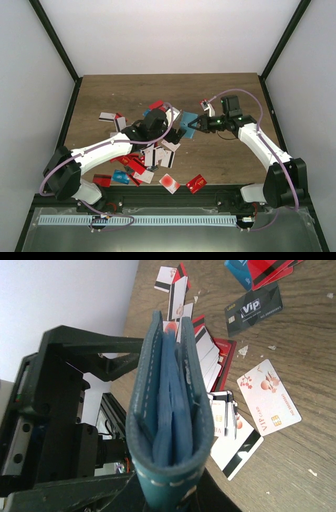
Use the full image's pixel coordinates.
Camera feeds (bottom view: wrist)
> depth of the black VIP card seen at (254,309)
Round it. Tell me briefly.
It's roughly 28 cm from the lens.
> For the log: distance between the black VIP card seen at (254,309) and the holder seen at (168,412)? Round it. Tell me briefly.
About 29 cm.
> What's the distance from my viewpoint to the holder seen at (168,412)? Round it. Tell me briefly.
Somewhere near 5 cm.
> how long is the black VIP card seen at (254,309) actually, not in the image
Round it. Tell me briefly.
Roughly 8 cm.
